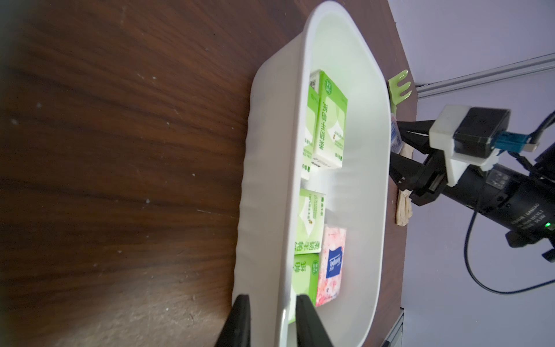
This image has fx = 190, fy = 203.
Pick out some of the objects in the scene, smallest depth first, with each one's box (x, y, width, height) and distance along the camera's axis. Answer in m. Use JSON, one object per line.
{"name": "white plastic bin", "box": [232, 1, 159, 346], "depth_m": 0.129}
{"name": "green tissue pack", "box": [288, 253, 31, 70], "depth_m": 0.166}
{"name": "green tissue pack", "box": [301, 87, 19, 93], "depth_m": 0.170}
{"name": "green tissue pack", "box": [294, 189, 32, 66], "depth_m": 0.171}
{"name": "green tissue pack", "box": [310, 71, 37, 98], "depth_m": 0.187}
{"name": "pink tissue pack", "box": [316, 225, 30, 82], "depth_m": 0.201}
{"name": "green plastic fork", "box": [388, 69, 24, 46], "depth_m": 0.438}

